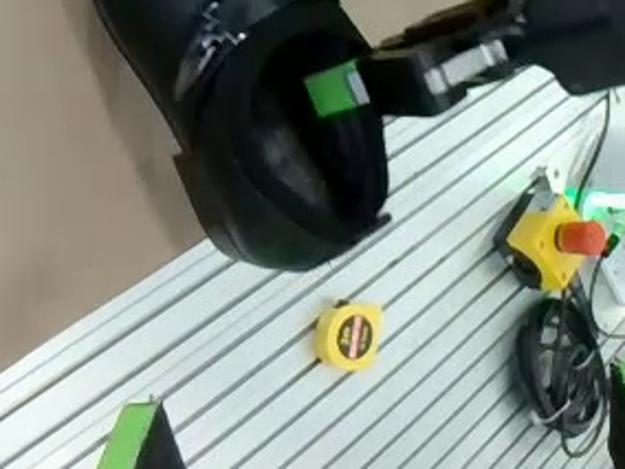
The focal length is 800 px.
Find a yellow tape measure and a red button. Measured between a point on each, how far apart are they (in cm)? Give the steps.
Yellow tape measure: pixel (351, 331), depth ≈ 69.0 cm
Red button: pixel (566, 236), depth ≈ 80.2 cm
Difference in the image plane ≈ 22.8 cm
Depth difference = 80.2 - 69.0 = 11.2 cm
Distance = sqrt(difference in the image plane^2 + depth difference^2) = sqrt(22.8^2 + 11.2^2) = 25.4 cm
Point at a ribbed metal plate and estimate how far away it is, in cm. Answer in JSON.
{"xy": [401, 274], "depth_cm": 75.5}
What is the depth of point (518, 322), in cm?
86.7
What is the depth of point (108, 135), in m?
0.427
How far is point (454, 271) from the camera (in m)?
0.803
